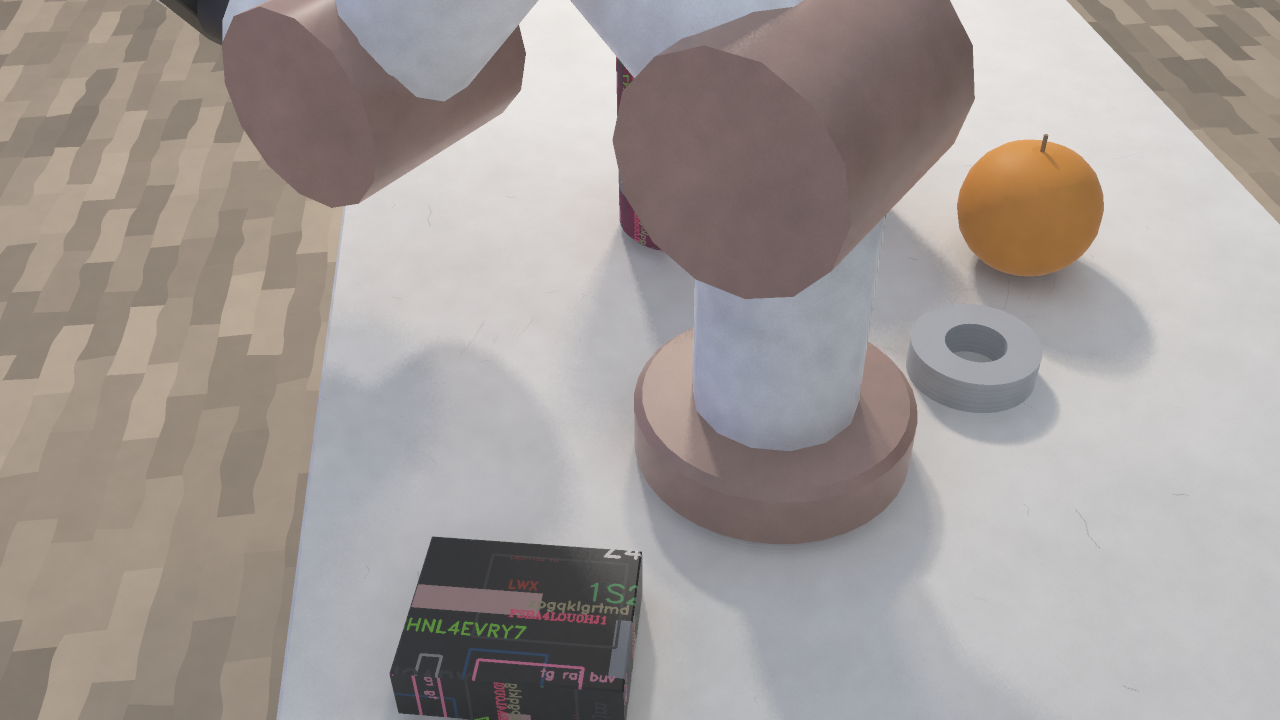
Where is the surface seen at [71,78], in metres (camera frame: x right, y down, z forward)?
(-1.115, -0.552, 2.364)

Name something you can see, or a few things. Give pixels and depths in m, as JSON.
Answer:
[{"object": "box", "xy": [520, 632], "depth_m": 0.475}]

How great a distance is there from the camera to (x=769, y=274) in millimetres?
457

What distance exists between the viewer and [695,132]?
0.44 m

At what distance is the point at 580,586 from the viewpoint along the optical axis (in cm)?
49.3

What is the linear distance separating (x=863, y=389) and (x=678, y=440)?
3.76 inches

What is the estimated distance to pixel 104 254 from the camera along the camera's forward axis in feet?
6.22

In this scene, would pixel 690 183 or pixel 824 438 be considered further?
pixel 824 438

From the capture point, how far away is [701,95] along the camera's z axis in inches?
16.92

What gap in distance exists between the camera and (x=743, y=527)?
53.7 cm

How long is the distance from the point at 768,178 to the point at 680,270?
279 mm

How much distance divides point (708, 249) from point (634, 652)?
169 mm

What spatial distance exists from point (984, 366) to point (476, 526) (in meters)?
0.27

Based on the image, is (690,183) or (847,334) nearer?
(690,183)

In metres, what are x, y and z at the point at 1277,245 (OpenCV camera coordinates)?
(0.384, -0.069, 0.725)

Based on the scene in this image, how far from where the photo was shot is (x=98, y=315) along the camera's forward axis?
5.825 feet

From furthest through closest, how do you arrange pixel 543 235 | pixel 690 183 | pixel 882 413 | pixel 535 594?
pixel 543 235, pixel 882 413, pixel 535 594, pixel 690 183

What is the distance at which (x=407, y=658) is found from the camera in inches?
18.35
